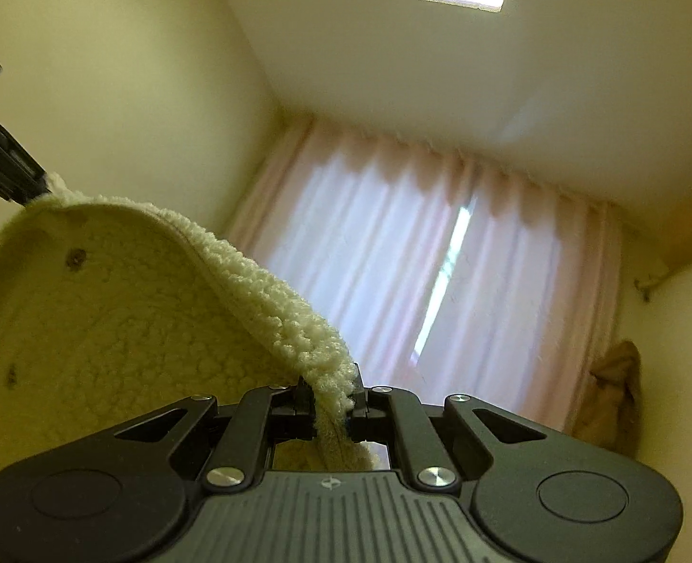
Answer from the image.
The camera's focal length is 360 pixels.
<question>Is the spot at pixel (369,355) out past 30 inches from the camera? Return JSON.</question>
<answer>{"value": true}</answer>
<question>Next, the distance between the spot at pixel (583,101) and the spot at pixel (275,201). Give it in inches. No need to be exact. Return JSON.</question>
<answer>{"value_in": 80}</answer>
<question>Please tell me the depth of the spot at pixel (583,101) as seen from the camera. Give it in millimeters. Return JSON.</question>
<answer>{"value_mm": 1393}</answer>
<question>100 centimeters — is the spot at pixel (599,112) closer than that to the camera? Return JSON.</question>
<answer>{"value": false}</answer>
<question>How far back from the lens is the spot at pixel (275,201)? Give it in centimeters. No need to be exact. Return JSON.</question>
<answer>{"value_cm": 237}</answer>
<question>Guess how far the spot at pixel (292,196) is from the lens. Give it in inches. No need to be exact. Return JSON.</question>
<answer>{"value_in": 93}</answer>
